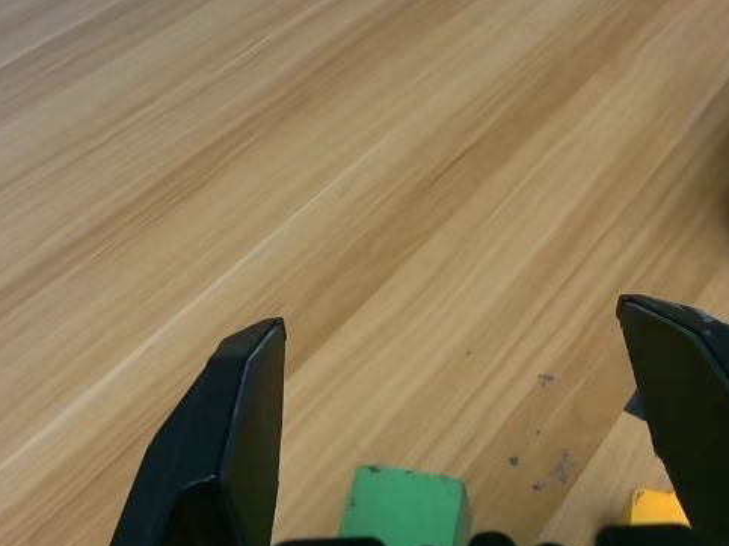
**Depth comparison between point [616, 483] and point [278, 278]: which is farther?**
point [278, 278]

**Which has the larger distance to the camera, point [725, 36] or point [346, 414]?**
point [725, 36]

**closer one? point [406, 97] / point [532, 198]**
point [532, 198]

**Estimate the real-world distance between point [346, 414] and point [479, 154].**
18.6 cm

